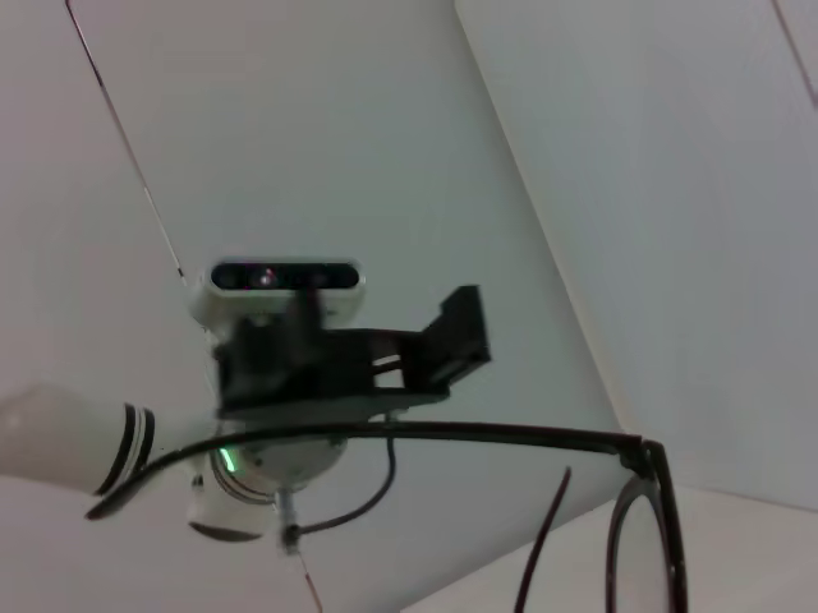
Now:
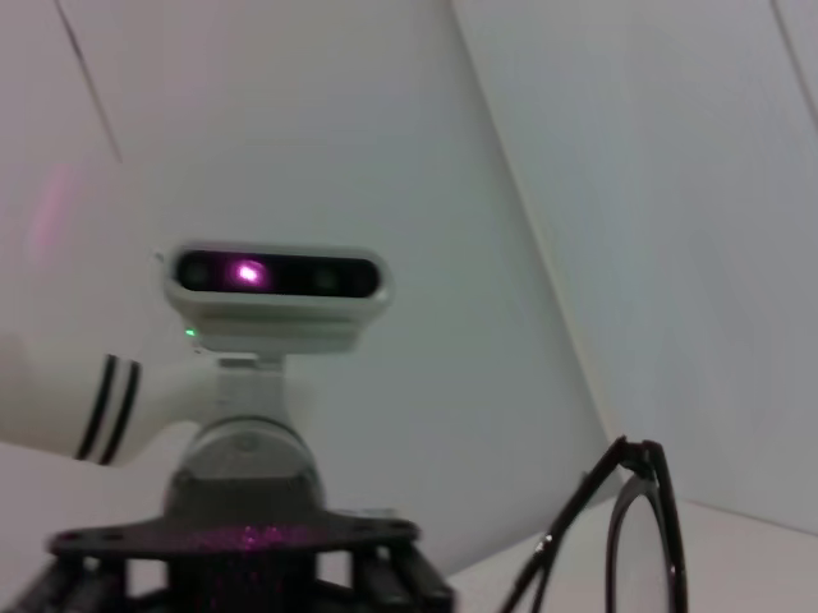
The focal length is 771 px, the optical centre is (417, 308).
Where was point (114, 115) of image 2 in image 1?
[136, 136]
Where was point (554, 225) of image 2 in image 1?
[566, 224]
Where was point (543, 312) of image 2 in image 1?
[559, 310]
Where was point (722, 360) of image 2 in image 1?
[738, 347]
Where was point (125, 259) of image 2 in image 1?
[152, 275]
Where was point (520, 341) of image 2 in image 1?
[538, 340]
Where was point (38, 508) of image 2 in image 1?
[77, 520]
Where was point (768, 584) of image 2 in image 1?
[793, 563]
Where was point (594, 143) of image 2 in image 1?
[603, 142]
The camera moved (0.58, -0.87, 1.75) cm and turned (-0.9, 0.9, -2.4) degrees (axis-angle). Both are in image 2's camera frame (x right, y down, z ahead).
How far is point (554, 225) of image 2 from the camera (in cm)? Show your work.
Match in image 1: (566, 224)
Lens distortion: small
With the camera's turn undone = (566, 224) rotated by (0.9, -0.9, 2.4) degrees = (557, 218)
Parallax in y = 218 - 225 = -7 px, too small to triangulate
Depth: about 76.1 cm
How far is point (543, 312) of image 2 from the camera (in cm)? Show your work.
Match in image 1: (559, 310)
Lens distortion: small
With the camera's turn undone = (559, 310) rotated by (0.9, -0.9, 2.4) degrees = (547, 304)
Parallax in y = 304 - 312 = -8 px, too small to triangulate
Depth: about 82.5 cm
